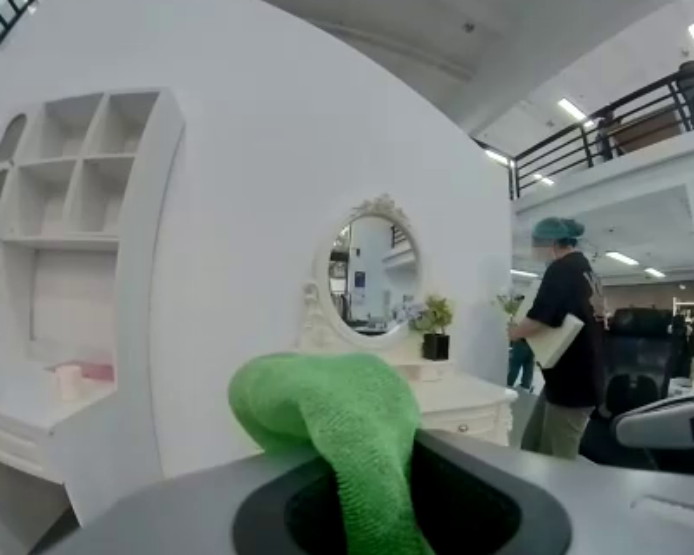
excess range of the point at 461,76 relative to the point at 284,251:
9 feet.
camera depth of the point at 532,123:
12 feet.
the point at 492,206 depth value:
5 feet.
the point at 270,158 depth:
4 feet.
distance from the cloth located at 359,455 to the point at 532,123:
19 feet.
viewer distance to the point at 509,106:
12 feet.
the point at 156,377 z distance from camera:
3 feet.
